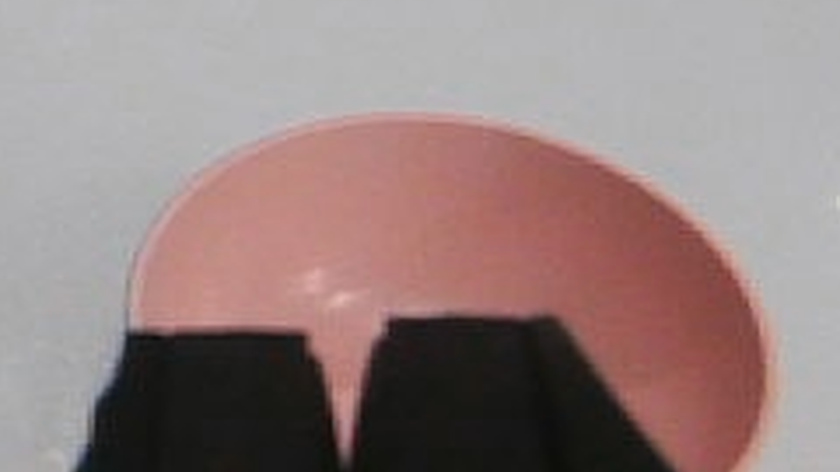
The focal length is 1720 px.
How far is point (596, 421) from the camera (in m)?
0.093
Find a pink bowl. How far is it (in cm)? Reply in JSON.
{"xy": [358, 222], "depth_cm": 41.1}
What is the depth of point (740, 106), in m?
0.524
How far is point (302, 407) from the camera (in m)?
0.096
